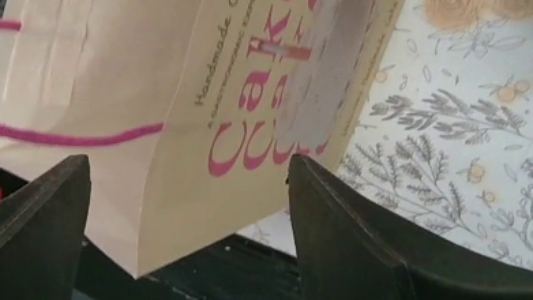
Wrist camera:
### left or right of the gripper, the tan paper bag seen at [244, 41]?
For alignment with the tan paper bag seen at [244, 41], the direction of travel is right.

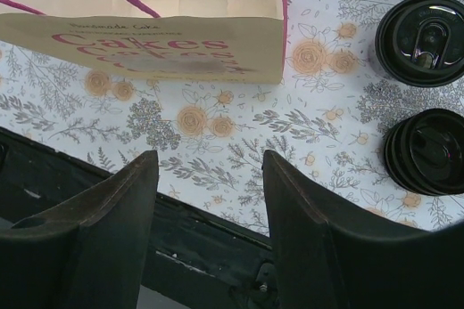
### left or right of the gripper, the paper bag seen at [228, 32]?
For alignment with the paper bag seen at [228, 32], the direction of travel is right.

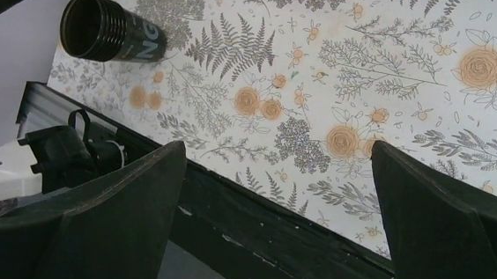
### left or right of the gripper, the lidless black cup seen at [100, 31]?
For alignment with the lidless black cup seen at [100, 31], the direction of travel is left.

